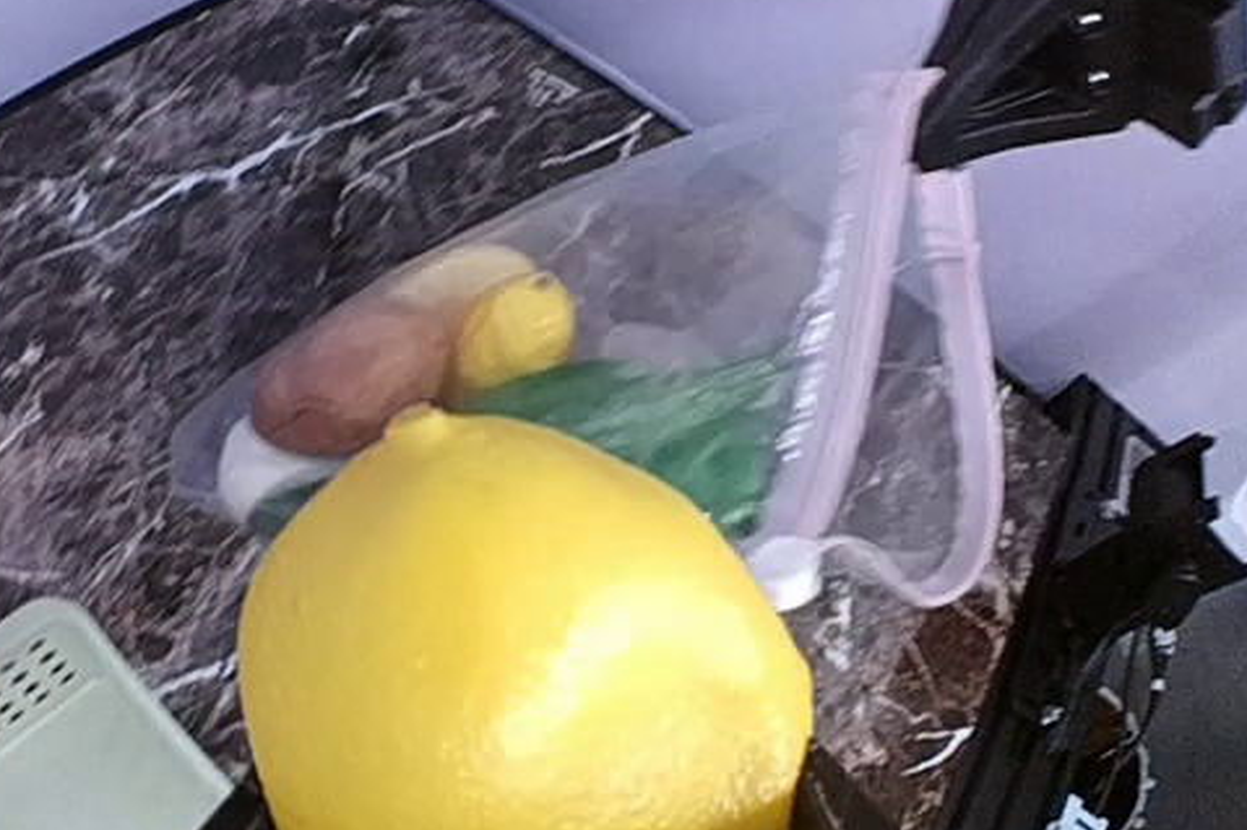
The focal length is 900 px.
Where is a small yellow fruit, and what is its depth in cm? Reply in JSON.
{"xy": [521, 329], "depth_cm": 38.1}
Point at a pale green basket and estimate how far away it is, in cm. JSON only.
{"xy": [35, 815], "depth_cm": 30.1}
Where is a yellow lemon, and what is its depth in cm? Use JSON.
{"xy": [527, 693], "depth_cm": 6.9}
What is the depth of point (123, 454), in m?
0.412
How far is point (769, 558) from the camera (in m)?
0.178
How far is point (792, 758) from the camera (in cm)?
8.0
